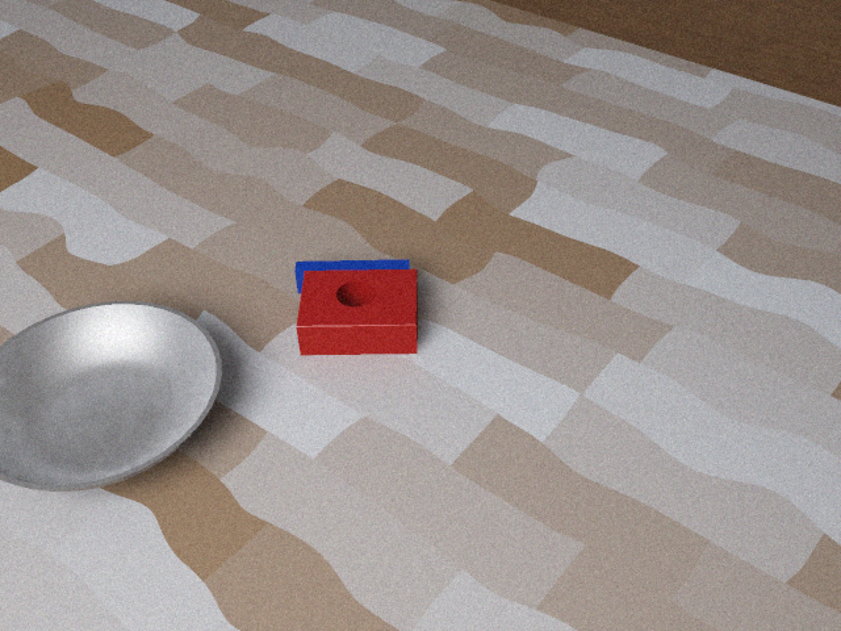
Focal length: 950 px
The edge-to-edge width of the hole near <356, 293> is 0.9 in.
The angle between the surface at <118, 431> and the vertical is 90°.
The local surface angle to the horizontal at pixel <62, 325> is 57°.
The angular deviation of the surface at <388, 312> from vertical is 90°.
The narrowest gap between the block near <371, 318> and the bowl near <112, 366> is 1.9 in.
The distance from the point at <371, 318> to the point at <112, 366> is 6.1 in.
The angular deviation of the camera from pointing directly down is 47°.
